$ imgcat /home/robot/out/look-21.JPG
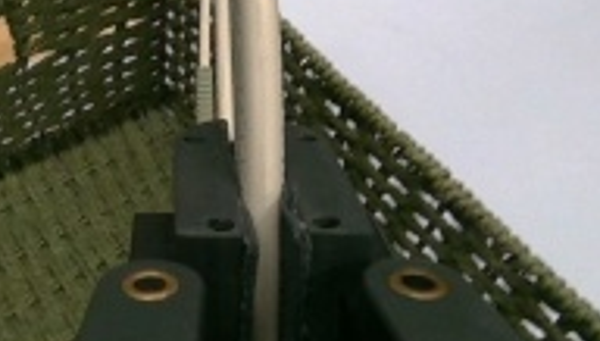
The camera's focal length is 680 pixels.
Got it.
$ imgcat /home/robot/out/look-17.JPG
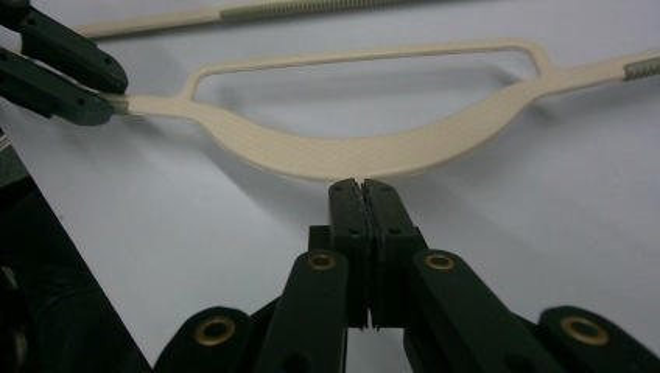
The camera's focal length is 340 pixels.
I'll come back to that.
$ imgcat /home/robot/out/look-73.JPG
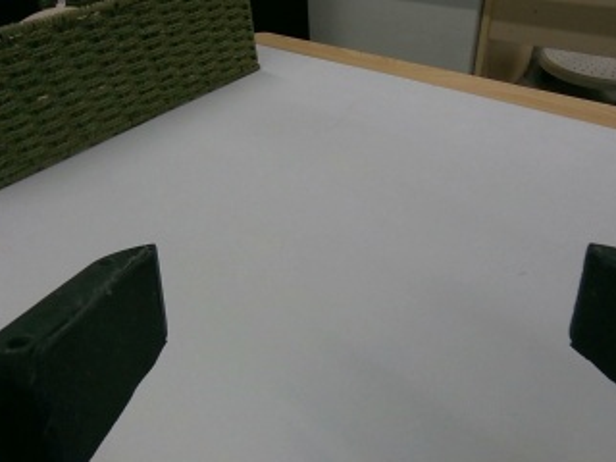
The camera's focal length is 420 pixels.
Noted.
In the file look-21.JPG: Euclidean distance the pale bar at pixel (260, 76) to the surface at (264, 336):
1.3 inches
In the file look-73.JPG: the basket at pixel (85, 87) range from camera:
15.9 inches
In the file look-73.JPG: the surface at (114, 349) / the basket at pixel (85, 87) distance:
15.9 inches
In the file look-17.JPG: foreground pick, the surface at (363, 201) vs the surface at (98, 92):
the surface at (363, 201)
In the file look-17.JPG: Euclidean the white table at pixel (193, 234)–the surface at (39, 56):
4.1 inches
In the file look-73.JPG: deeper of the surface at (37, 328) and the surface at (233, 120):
the surface at (233, 120)
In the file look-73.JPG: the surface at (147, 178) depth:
14.8 inches
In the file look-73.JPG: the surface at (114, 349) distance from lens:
3.0 inches
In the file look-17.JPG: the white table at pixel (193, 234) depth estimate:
5.6 inches
